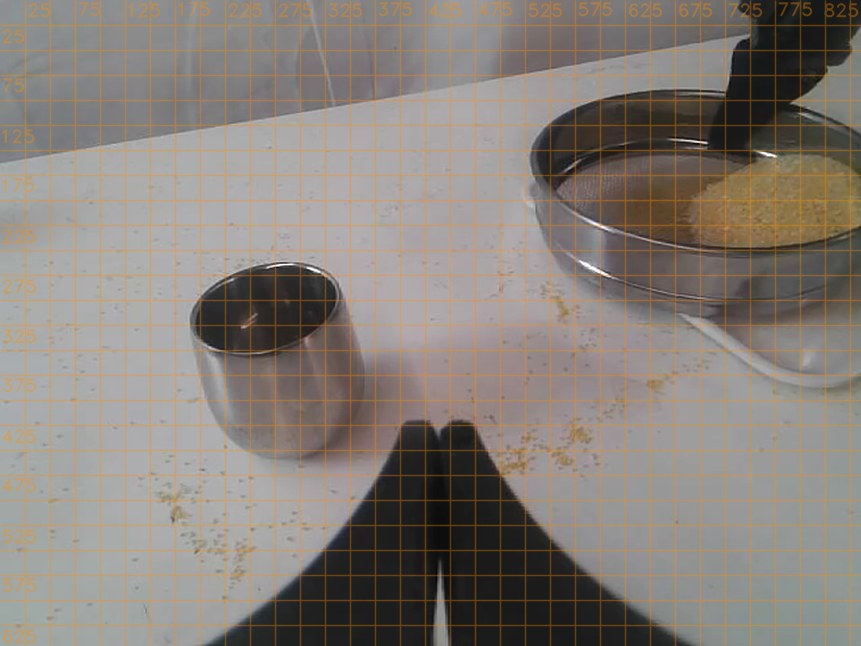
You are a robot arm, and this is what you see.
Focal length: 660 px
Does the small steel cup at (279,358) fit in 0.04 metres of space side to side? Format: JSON {"answer": false}
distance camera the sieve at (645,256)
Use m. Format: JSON {"answer_m": 0.348}
